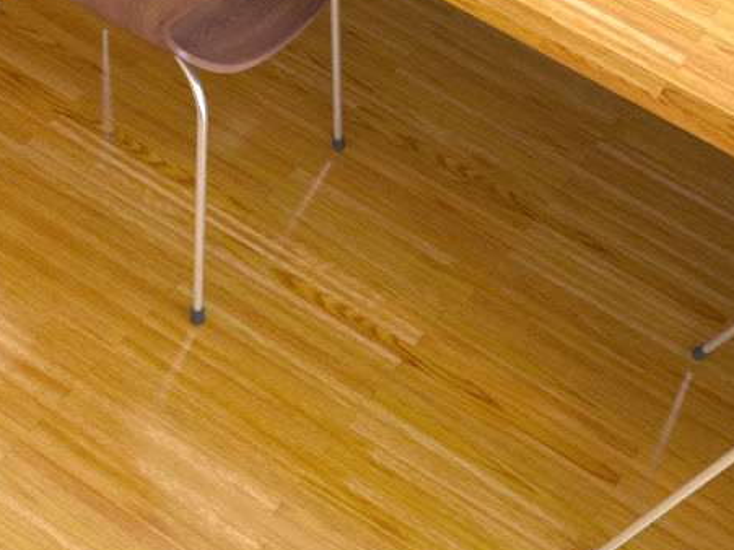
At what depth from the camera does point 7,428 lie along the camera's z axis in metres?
1.71

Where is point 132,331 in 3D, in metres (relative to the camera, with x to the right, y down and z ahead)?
(-0.30, 0.07, 1.82)

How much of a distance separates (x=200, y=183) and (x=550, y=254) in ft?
1.88

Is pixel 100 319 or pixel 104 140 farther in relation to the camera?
pixel 104 140

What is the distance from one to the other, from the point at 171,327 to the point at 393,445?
315mm

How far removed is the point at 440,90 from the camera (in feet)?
7.04

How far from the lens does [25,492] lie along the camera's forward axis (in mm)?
1668

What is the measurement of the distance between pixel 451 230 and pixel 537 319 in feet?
0.57

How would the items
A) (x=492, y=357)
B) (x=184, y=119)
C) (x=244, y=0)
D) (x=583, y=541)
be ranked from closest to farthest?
(x=244, y=0)
(x=583, y=541)
(x=492, y=357)
(x=184, y=119)

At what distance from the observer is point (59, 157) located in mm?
1944

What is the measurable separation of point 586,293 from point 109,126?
0.70m

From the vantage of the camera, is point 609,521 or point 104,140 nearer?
point 609,521

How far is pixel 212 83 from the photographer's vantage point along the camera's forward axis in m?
2.07

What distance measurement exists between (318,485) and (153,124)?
0.58 metres

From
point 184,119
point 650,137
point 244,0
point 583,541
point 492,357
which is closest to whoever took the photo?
point 244,0

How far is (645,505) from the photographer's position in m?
1.83

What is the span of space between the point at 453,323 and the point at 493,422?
0.49ft

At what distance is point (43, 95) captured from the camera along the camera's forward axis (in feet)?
6.55

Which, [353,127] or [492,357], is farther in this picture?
[353,127]

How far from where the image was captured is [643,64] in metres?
1.39

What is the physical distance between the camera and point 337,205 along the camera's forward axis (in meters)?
1.99

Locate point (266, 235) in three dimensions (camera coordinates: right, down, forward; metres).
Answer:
(-0.14, -0.05, 1.94)

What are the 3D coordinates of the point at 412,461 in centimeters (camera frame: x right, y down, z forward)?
(5, 23, 179)
